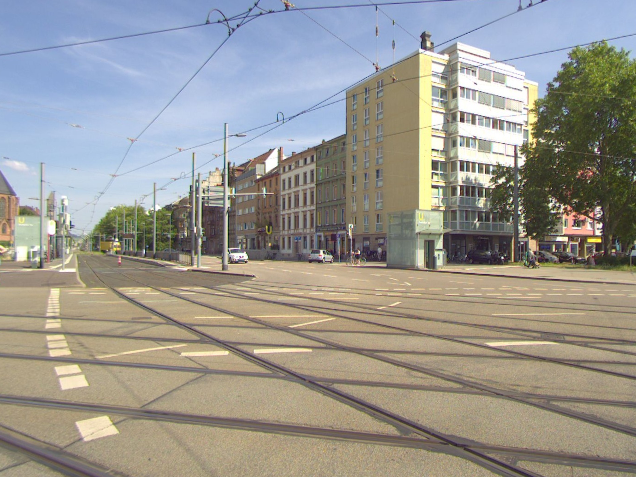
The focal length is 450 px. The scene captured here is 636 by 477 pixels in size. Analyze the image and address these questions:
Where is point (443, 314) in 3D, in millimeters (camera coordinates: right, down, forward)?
(2936, 1699, 10493)

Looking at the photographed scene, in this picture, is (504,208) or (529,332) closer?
(529,332)

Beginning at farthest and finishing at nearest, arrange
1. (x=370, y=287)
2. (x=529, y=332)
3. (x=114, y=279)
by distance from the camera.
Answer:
1. (x=114, y=279)
2. (x=370, y=287)
3. (x=529, y=332)

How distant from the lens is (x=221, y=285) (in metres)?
18.7

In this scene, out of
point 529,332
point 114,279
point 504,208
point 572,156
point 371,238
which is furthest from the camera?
point 371,238

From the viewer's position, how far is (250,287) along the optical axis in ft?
57.3

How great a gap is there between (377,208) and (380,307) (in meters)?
45.5

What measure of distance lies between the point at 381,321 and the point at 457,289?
799cm

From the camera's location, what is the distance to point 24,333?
8.45 m

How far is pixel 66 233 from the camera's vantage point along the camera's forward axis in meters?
31.4

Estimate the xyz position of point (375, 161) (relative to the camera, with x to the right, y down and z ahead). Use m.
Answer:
(7.35, -9.24, 57.08)

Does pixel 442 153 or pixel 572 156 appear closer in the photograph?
pixel 572 156

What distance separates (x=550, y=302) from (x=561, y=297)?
1.50 metres

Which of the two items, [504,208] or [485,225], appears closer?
[504,208]

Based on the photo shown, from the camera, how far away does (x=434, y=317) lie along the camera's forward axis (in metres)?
10.0

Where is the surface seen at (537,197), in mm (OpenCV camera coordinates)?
(19222, -3453, 39062)

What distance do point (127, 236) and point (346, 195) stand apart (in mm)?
38195

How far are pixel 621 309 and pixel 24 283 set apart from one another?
2174 centimetres

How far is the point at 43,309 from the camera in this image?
1179cm

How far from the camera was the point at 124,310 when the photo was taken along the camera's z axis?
1158 centimetres

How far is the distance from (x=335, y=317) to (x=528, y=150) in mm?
41439

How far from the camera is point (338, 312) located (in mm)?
11004

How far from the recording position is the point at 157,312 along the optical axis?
36.6ft
